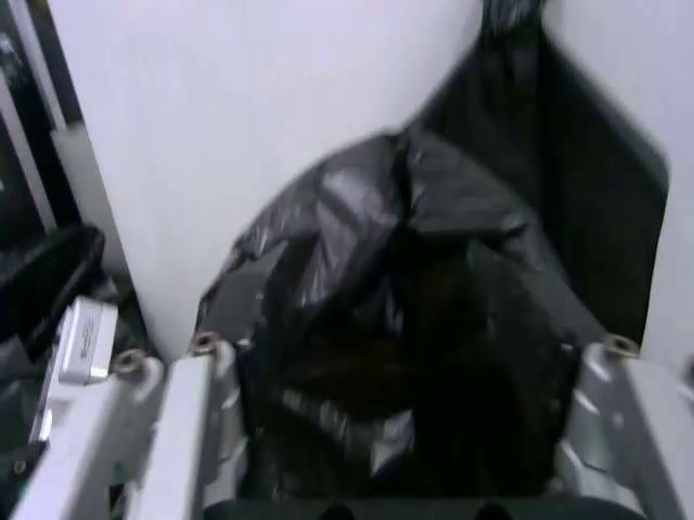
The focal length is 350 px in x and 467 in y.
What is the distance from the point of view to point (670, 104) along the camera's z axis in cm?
34.5

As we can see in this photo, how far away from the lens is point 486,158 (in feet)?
1.283

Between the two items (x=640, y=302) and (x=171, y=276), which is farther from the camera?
(x=171, y=276)

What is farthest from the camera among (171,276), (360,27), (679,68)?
(171,276)

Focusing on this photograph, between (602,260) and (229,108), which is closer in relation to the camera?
(602,260)

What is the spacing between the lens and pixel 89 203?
3.329 ft

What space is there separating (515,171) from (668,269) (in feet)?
0.640

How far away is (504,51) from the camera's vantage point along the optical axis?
0.359 meters

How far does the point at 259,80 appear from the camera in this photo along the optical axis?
0.518 m

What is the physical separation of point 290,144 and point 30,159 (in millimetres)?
974

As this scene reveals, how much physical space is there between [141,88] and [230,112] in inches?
7.51

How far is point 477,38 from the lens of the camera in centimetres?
38.1

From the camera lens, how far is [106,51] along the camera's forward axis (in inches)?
24.19

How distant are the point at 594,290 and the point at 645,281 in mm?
43

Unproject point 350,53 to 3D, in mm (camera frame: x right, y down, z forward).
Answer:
(10, -204, 454)

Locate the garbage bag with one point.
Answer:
[401,313]

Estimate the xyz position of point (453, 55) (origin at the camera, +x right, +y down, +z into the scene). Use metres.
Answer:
(0.130, -0.182, 0.408)

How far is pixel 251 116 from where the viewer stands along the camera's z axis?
54.3 cm
